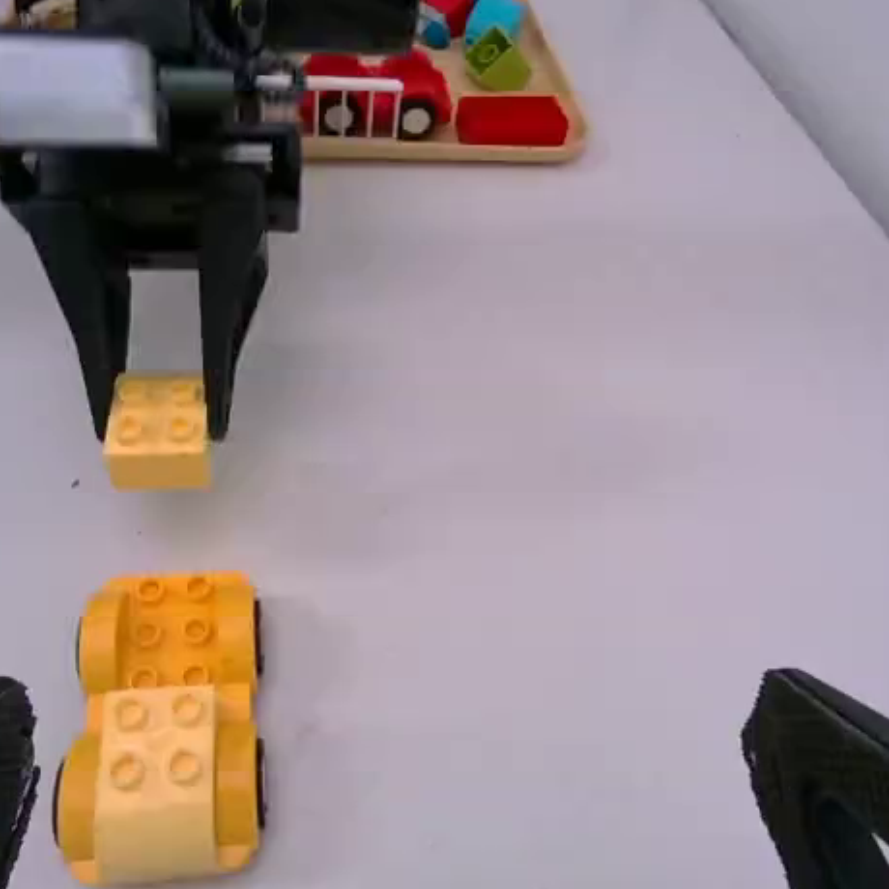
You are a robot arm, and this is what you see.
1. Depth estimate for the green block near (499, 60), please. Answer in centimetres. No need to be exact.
From the viewpoint of this photo, the green block near (499, 60) is 51 centimetres away.
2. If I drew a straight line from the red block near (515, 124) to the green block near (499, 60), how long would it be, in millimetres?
The distance separating the red block near (515, 124) and the green block near (499, 60) is roughly 76 millimetres.
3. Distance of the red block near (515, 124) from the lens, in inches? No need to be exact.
The red block near (515, 124) appears at a camera distance of 18 inches.
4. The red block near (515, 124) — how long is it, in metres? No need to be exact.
The real-world length of the red block near (515, 124) comes to approximately 0.07 metres.
